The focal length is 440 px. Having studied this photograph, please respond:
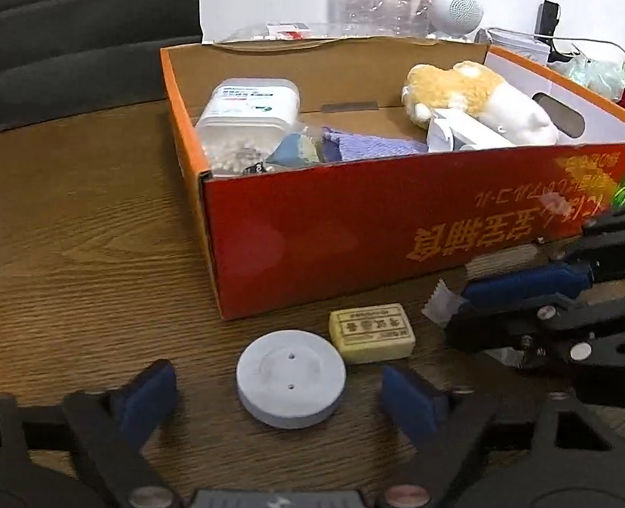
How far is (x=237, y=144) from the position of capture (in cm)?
25.5

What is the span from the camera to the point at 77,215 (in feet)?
0.79

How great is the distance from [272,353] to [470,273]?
4.54 inches

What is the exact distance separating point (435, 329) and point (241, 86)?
211 mm

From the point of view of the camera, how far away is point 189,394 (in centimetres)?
15.5

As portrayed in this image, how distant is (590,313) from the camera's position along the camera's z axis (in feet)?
0.39

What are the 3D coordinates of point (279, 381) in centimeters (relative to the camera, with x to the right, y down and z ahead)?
(-1.2, 4.5, 15.1)

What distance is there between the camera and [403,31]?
0.51 meters

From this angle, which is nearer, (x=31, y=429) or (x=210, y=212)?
(x=31, y=429)

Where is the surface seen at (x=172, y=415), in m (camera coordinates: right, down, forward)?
(-0.050, 0.059, 0.146)

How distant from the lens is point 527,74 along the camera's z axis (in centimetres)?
35.6

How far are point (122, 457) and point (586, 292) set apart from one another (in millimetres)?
237

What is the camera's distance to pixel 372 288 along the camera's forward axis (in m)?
0.20

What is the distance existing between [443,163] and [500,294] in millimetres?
58

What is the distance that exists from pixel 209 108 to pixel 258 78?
0.09 meters

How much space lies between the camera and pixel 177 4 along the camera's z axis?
13.88 inches

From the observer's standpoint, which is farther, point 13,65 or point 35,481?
point 13,65

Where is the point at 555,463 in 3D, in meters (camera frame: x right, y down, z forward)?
(0.043, 0.036, 0.062)

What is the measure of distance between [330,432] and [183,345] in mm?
70

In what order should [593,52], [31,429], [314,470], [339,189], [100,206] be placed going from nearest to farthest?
[31,429] → [314,470] → [339,189] → [100,206] → [593,52]

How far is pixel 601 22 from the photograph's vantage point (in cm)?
62.9

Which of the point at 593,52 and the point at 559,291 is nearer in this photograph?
the point at 559,291

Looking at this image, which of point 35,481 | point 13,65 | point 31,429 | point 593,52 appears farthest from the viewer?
point 593,52
